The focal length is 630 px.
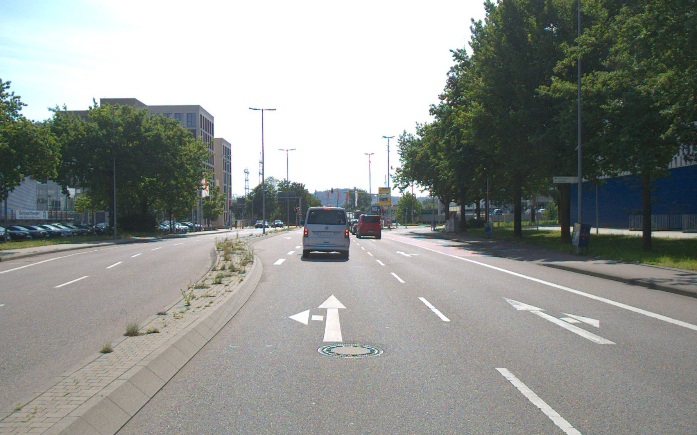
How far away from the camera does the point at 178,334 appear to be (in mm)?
7434

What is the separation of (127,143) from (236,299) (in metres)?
45.0

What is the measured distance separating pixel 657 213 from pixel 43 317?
5417 centimetres

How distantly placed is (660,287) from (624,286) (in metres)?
0.75

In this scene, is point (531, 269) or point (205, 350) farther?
point (531, 269)

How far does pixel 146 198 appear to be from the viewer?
67.0 m

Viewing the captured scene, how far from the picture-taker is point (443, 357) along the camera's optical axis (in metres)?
7.16

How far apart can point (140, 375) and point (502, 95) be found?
32578 millimetres

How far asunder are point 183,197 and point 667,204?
46973 millimetres

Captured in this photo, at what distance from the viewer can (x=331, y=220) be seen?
24.1 metres

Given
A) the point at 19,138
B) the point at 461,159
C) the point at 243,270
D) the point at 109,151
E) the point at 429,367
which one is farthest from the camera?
the point at 109,151

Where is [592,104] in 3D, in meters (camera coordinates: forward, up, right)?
(27.88, 4.77, 10.73)

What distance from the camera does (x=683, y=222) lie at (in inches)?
1986

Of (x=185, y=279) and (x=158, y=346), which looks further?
(x=185, y=279)

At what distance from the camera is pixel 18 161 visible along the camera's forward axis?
1331 inches

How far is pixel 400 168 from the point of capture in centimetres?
7703

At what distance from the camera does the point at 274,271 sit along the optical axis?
1843 cm

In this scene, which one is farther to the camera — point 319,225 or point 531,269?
point 319,225

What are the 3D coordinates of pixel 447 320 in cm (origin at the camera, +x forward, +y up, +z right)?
(979, -152, 152)

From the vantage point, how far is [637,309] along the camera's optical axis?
11021 mm

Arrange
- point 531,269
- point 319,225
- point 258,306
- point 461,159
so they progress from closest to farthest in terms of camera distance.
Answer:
point 258,306 < point 531,269 < point 319,225 < point 461,159

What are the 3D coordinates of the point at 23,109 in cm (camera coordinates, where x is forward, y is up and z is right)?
(3626, 593, -1873)

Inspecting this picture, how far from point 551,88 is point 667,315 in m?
19.4
